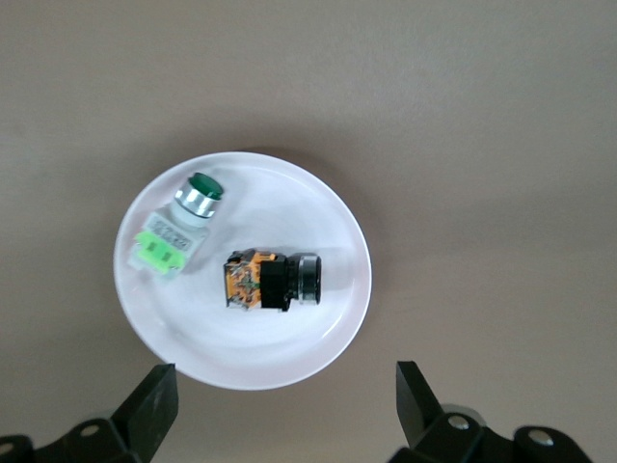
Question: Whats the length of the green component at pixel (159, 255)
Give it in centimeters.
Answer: ~3.6 centimeters.

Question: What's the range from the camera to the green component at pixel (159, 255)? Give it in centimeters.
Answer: ~25.2 centimeters.

